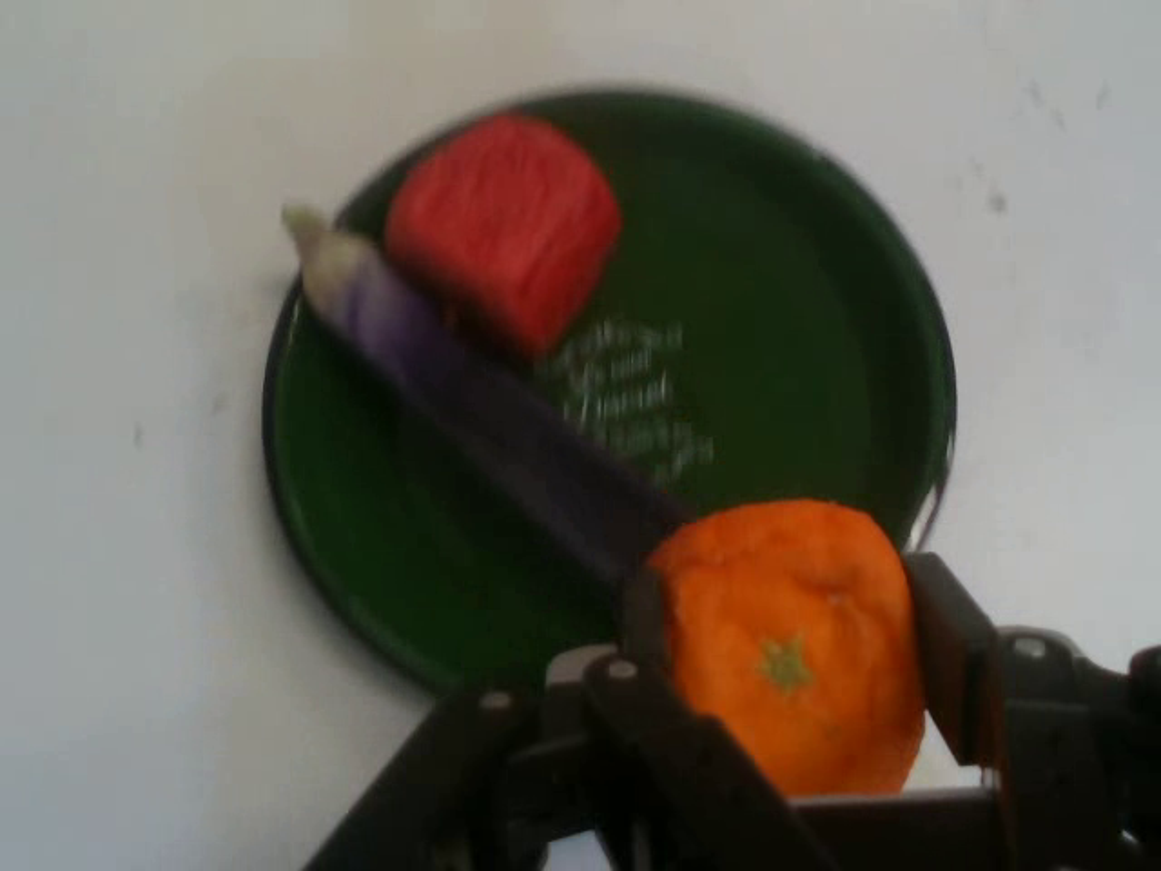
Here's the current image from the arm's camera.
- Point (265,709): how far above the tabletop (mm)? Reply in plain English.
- Measured up from the tabletop, point (265,709) is at 0 millimetres.
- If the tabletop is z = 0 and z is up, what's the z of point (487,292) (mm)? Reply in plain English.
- Measured up from the tabletop, point (487,292) is at 56 millimetres.
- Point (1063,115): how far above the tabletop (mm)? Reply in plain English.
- Measured up from the tabletop, point (1063,115) is at 0 millimetres.
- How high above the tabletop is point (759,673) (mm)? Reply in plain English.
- Relative to the tabletop, the height of point (759,673) is 202 millimetres.
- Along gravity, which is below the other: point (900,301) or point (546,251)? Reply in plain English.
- The one that's lower is point (900,301).
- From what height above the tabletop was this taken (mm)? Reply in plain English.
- The camera is 366 millimetres above the tabletop.
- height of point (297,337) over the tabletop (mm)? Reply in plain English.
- Point (297,337) is 28 millimetres above the tabletop.
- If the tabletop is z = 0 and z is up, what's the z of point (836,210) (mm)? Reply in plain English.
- Point (836,210) is 24 millimetres above the tabletop.
